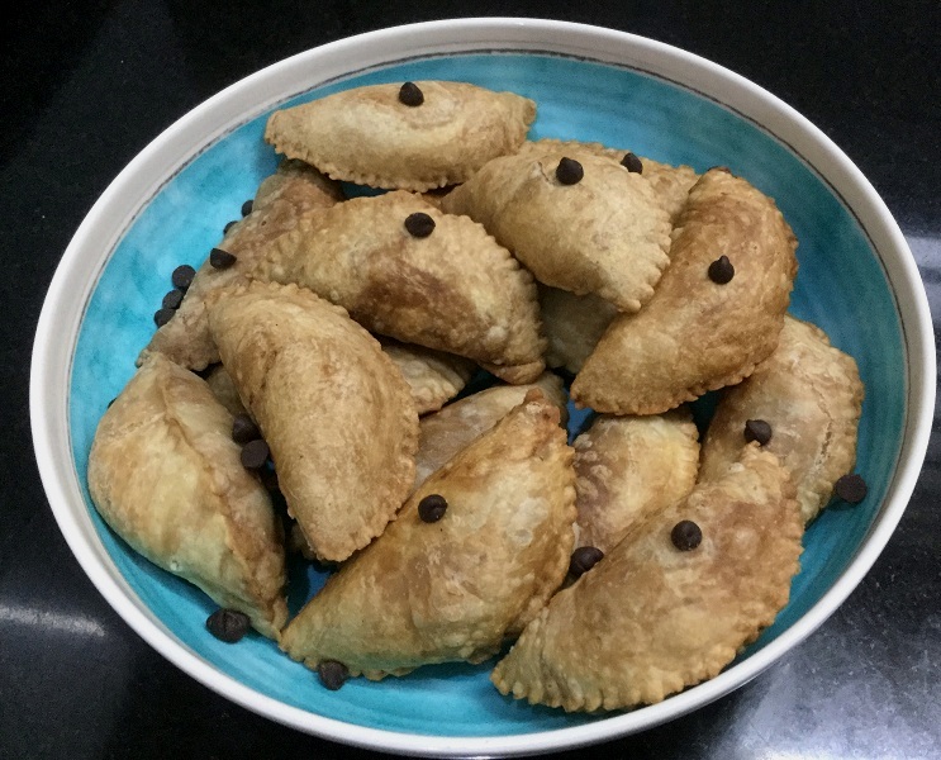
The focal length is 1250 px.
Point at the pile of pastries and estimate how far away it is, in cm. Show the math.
Position in the image: (474, 404)
Edges: (138, 366), (854, 442)
Apparent span = √((854 − 138)² + (442 − 366)²) = 720 px
True span ≈ 23.3 cm
Depth = focal length × true span / apparent span = 1250 × 23.3 / 720 = 40.5 cm
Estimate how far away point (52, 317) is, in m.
0.421
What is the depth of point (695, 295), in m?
0.403
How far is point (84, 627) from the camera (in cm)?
46.5
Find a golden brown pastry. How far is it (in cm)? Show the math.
Position in the image: (666, 598)
Edges: (527, 699), (795, 502)
Apparent span = √((795 − 527)² + (699 − 502)²) = 333 px
True span ≈ 9.8 cm
Depth = focal length × true span / apparent span = 1250 × 9.8 / 333 = 36.8 cm
